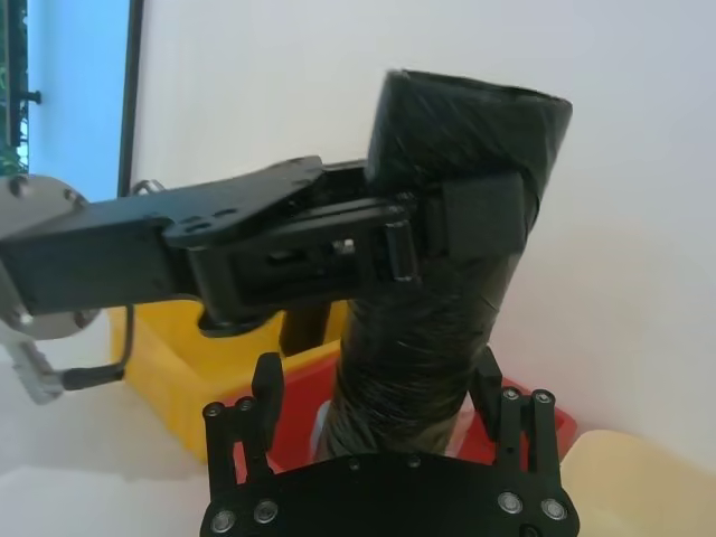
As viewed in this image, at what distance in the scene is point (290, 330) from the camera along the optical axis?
0.468 m

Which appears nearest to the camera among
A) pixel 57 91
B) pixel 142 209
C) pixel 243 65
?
pixel 142 209

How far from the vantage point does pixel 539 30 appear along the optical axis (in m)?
0.354

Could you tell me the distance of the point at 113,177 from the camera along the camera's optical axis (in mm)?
962

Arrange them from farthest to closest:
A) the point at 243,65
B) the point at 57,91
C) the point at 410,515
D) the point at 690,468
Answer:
the point at 57,91
the point at 243,65
the point at 690,468
the point at 410,515

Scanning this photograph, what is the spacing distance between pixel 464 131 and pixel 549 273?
31.3 centimetres

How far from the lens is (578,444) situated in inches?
12.54

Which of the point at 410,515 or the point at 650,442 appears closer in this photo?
the point at 410,515

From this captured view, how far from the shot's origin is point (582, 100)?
0.340 m

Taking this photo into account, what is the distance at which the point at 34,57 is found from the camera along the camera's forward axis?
4.279 feet

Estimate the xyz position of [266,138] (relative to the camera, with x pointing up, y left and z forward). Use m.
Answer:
(0.177, 0.119, 0.595)

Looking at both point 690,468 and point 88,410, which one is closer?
point 690,468

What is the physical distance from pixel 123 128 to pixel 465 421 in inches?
33.61

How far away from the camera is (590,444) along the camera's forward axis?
332mm

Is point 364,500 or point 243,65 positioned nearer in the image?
point 364,500

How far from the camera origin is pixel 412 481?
9.4cm

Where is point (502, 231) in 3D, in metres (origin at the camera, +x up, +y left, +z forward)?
(0.009, -0.034, 0.102)

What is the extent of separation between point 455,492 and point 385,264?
2.16 inches

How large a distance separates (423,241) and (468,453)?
0.334 metres

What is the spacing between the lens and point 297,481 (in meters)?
0.095

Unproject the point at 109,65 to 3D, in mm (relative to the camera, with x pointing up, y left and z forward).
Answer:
(426, 514, 913)

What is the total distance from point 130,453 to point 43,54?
138.8 cm

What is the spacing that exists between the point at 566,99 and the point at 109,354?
0.463m
